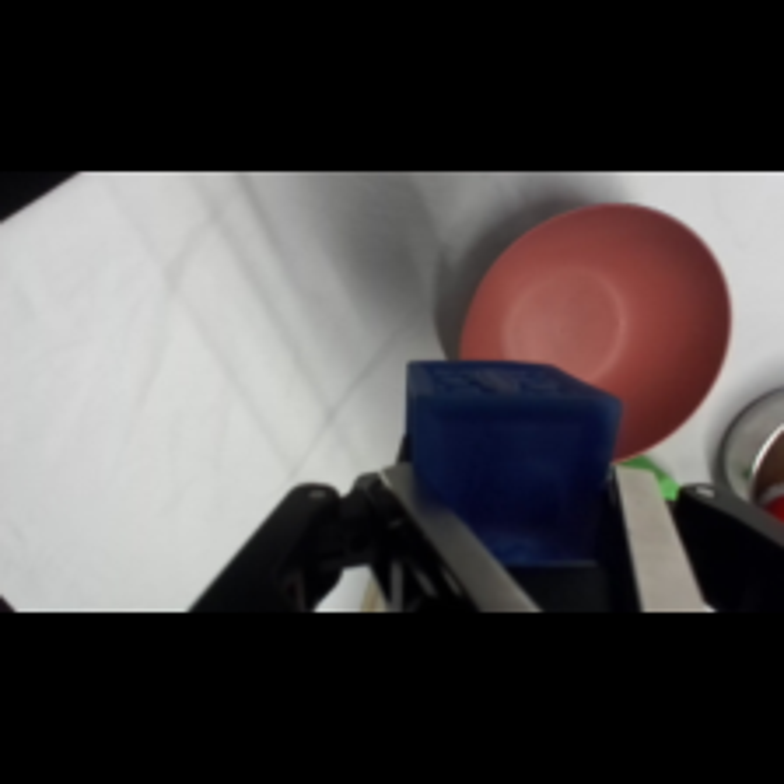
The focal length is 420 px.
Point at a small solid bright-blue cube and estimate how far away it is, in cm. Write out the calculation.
Pixel: (519, 453)
Edge pixels: (415, 458), (607, 470)
Size in the image = √((607 - 415)² + (470 - 458)²) = 192 px
True size ≈ 5.1 cm
Distance = focal length × true size / size in the image = 420 × 5.1 / 192 = 11.2 cm
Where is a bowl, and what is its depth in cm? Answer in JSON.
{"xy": [628, 299], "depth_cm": 31.9}
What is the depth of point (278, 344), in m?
0.343
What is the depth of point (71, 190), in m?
0.312
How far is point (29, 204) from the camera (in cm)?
31.5
